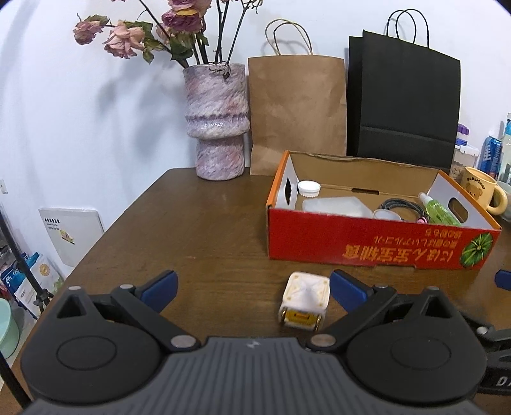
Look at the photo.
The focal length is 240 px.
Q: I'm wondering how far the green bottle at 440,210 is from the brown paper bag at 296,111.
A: 13 inches
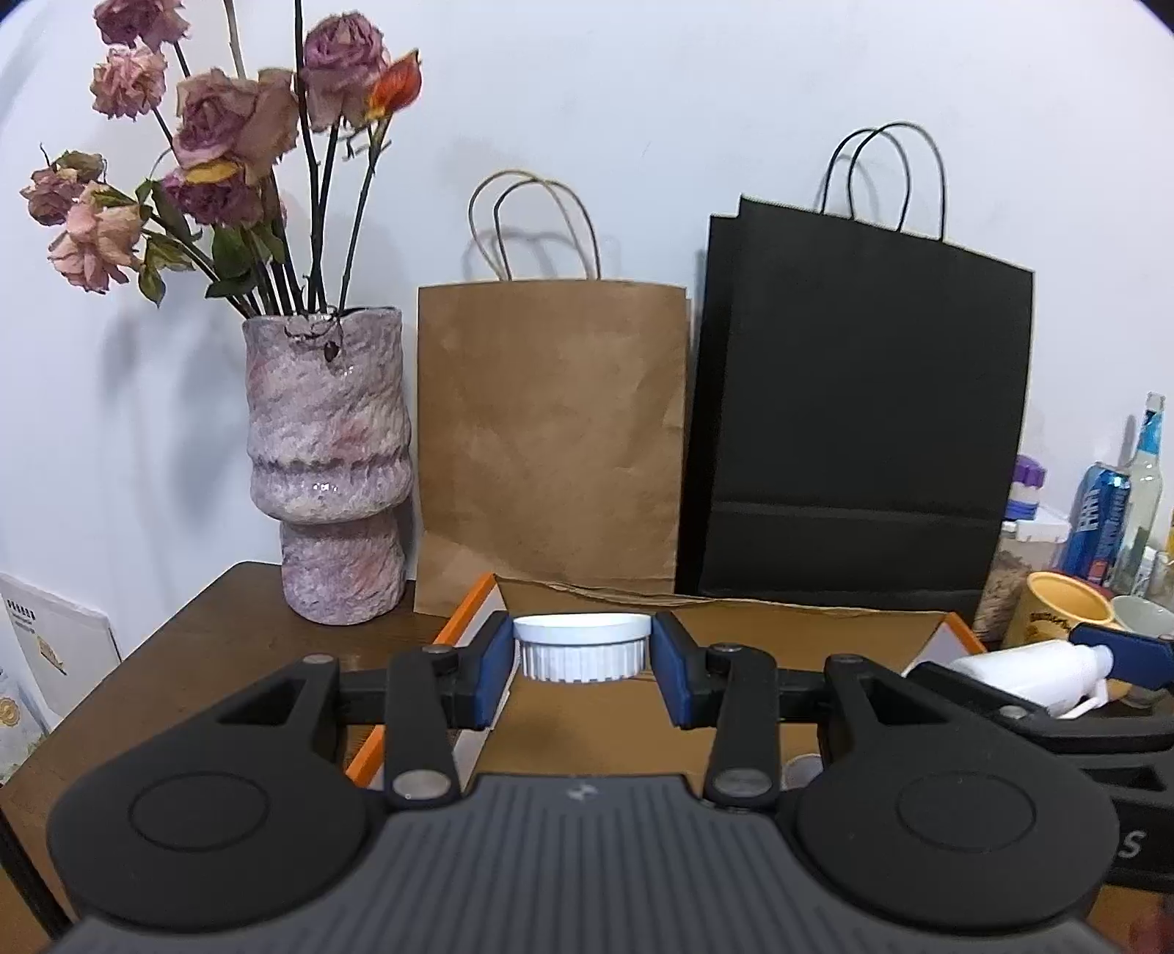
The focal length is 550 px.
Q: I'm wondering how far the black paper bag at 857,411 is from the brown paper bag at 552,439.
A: 8 inches
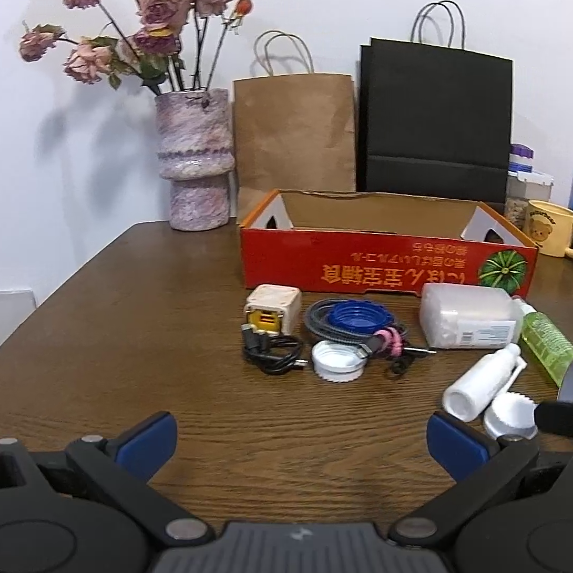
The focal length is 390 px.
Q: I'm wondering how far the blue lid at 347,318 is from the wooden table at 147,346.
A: 7 inches
